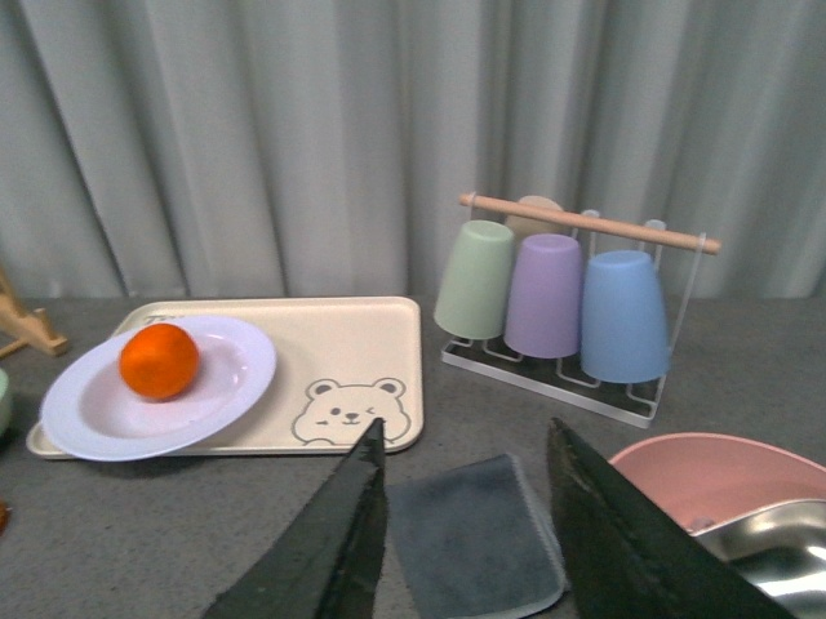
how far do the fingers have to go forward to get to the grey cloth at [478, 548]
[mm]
Approximately 171 mm.

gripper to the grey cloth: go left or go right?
Going by the photo, right.

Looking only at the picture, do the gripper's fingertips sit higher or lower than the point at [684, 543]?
The gripper's fingertips are higher in the picture.

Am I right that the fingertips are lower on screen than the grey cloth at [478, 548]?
No.

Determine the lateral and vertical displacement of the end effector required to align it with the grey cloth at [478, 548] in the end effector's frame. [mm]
You'd move 40 mm right and 276 mm down.

